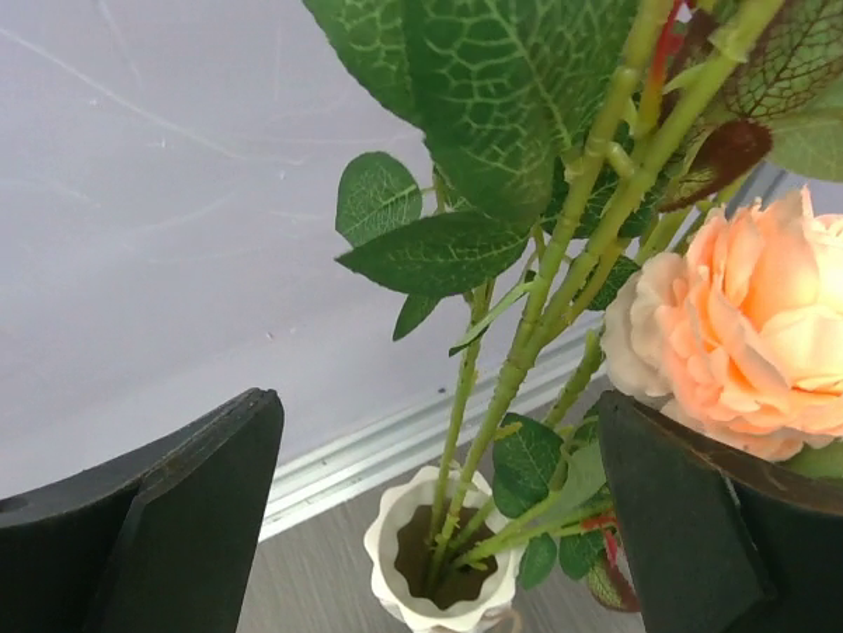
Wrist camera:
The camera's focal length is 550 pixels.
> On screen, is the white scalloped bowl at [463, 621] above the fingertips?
No.
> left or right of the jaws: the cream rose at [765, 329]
Right.
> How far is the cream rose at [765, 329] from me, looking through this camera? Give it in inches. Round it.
4 inches.
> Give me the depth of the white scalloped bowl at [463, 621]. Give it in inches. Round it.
9 inches.
